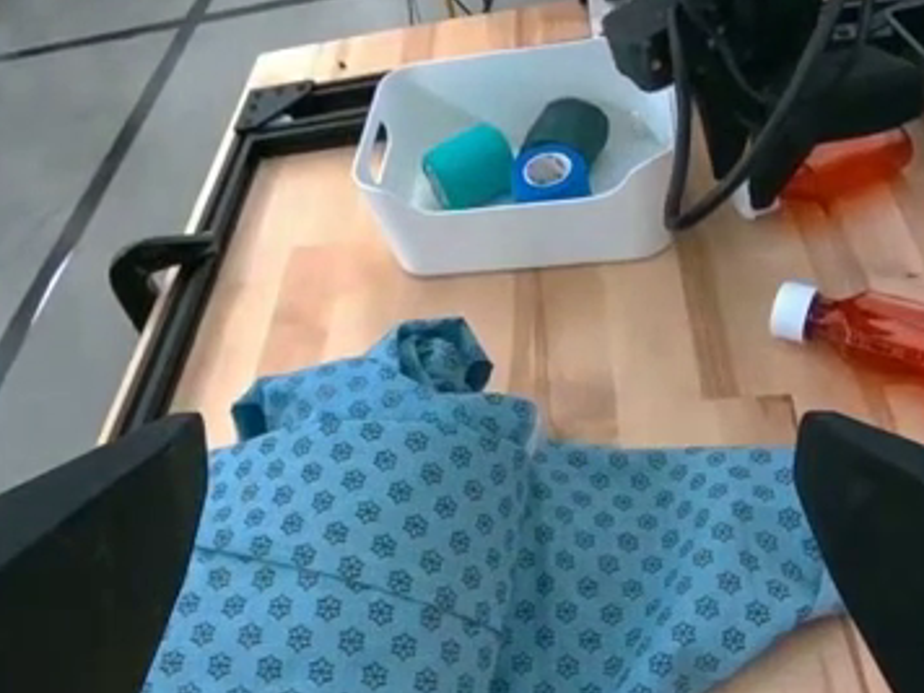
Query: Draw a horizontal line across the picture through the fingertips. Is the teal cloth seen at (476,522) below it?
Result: yes
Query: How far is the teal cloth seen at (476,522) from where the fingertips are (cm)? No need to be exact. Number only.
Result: 24
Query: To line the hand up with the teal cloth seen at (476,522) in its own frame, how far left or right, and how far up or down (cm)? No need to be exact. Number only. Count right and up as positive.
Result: 1, -15
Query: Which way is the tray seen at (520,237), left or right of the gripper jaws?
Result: right
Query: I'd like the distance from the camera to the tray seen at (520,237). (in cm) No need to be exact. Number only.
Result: 51
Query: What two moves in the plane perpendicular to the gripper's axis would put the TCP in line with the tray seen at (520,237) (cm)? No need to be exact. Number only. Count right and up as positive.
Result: 4, -9
